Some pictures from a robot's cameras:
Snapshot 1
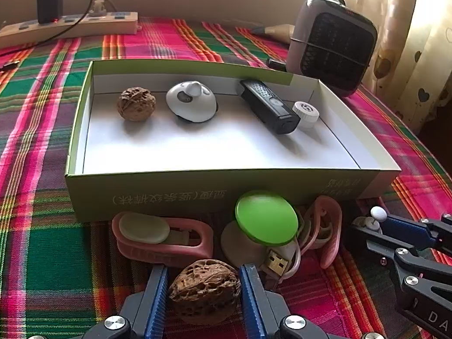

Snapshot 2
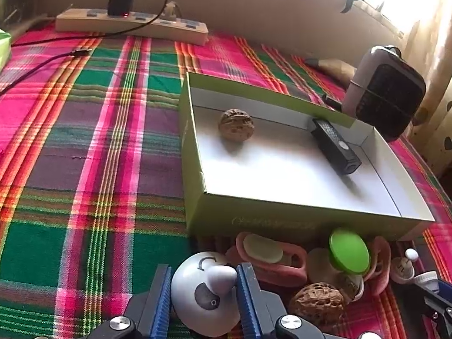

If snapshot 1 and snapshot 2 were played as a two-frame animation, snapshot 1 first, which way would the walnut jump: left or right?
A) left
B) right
B
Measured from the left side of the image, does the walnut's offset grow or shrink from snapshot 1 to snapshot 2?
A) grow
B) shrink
A
